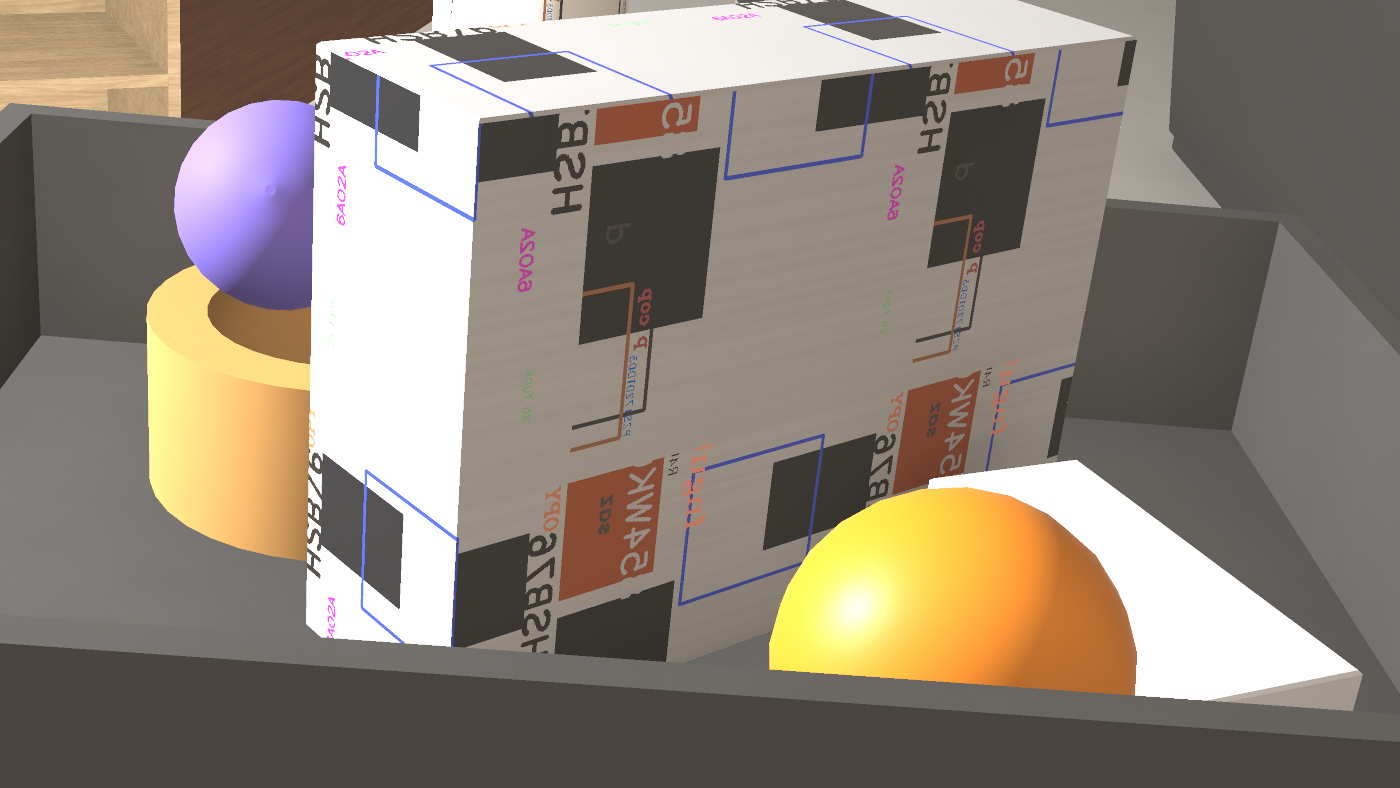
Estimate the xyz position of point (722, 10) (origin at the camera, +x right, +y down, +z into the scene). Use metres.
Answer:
(0.005, -0.094, 0.475)

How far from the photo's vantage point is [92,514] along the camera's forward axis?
51.0 cm

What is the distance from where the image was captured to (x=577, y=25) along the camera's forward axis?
1.466 ft

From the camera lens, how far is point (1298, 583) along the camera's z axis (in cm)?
54.1

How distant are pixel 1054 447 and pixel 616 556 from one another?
0.508 feet

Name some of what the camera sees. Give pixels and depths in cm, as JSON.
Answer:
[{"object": "ball", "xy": [252, 204], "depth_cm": 50.0}]

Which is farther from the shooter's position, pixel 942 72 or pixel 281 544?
pixel 281 544

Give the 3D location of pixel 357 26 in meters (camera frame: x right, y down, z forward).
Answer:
(-0.664, -0.712, 3.770)

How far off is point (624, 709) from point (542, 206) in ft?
0.36

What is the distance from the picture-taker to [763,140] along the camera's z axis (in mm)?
422

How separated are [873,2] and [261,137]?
0.16 metres

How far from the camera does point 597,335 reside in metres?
0.41

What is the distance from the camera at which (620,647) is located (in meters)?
0.45

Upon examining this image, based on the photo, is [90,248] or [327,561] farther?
[90,248]

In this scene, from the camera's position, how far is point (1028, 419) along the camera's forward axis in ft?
1.73

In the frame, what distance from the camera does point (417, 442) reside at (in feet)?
1.35

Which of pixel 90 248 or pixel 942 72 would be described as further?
pixel 90 248

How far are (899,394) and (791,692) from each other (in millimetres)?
167
